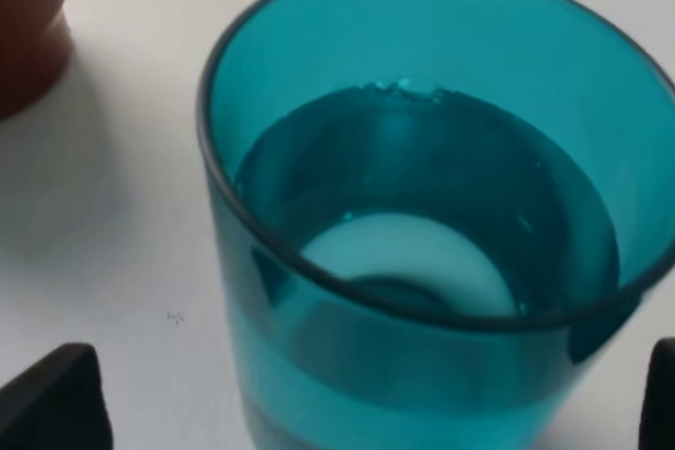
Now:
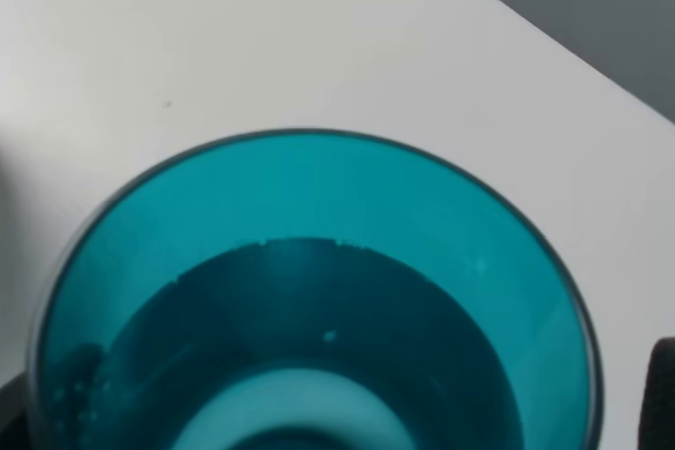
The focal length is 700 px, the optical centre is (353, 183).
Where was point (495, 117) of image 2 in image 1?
hidden
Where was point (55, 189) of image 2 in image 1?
[138, 91]
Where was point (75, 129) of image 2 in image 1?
[151, 38]
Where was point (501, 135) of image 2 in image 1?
hidden
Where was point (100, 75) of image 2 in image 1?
out of view
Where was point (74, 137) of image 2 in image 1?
[151, 45]
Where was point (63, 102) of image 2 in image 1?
[139, 13]
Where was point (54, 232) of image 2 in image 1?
[140, 128]
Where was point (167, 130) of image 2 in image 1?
hidden
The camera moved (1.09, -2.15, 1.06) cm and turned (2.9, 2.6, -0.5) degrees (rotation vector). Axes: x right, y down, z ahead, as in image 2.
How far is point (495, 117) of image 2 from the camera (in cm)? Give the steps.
Match in image 1: hidden, so can't triangulate
Estimated depth ≈ 27.2 cm
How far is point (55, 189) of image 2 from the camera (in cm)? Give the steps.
Match in image 1: (138, 91)
Lens distortion: small
Corrected for the turn = (138, 91) rotated by (-2.9, -2.6, 0.5) degrees = (105, 124)
Parallax in y = 124 − 189 = -65 px
Pixels from centre = 124 − 183 = -59 px
Depth = (focal length × move down − pixels from centre × move ahead) / parallax = (700 × (-2.15) − (-59) × 1.06) / (-65) = (-1505 − (-62.54)) / (-65) = -1442.46 / (-65) = 22.2 cm
